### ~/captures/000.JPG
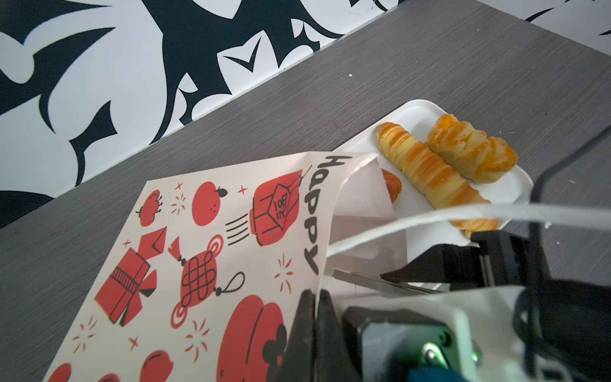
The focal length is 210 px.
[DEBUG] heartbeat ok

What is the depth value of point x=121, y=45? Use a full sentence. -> In this image, the depth of point x=121, y=45 is roughly 323 mm.
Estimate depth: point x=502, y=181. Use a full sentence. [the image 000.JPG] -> The distance between the lens and point x=502, y=181 is 312 mm.
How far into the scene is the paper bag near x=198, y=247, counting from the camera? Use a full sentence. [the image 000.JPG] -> In camera coordinates, the paper bag near x=198, y=247 has a depth of 172 mm.
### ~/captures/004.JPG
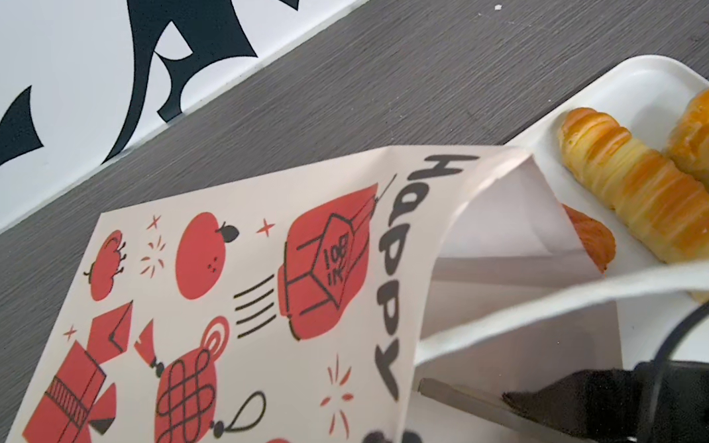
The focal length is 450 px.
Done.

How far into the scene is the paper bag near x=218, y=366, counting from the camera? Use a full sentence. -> The camera sees the paper bag near x=218, y=366 at a depth of 163 mm.
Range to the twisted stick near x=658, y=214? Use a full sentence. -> The distance between the lens and the twisted stick near x=658, y=214 is 283 mm.
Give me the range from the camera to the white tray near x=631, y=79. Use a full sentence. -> In this image, the depth of the white tray near x=631, y=79 is roughly 357 mm.
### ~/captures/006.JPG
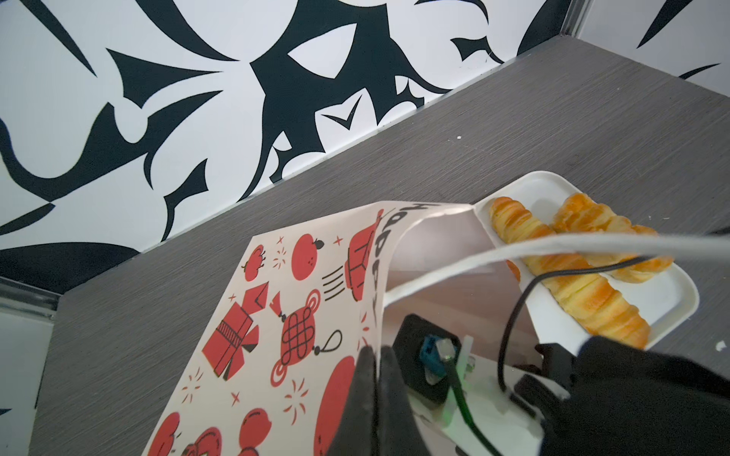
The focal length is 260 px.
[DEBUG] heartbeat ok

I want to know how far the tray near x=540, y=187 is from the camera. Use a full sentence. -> From the viewpoint of this photo, the tray near x=540, y=187 is 382 mm away.
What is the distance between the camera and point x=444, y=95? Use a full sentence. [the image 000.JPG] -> The depth of point x=444, y=95 is 397 mm.
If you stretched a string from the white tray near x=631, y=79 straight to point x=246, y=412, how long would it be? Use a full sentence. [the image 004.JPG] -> The segment joining the white tray near x=631, y=79 and point x=246, y=412 has a length of 383 mm.
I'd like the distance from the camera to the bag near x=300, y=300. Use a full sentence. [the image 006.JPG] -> The bag near x=300, y=300 sits 158 mm from the camera.
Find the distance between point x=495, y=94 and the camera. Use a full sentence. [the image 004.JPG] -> The camera is separated from point x=495, y=94 by 387 mm.
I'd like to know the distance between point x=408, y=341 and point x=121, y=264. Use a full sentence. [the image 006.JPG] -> The segment joining point x=408, y=341 and point x=121, y=264 has a length of 542 mm.
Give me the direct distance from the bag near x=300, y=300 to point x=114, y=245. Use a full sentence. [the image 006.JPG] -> The bag near x=300, y=300 and point x=114, y=245 are 489 mm apart.
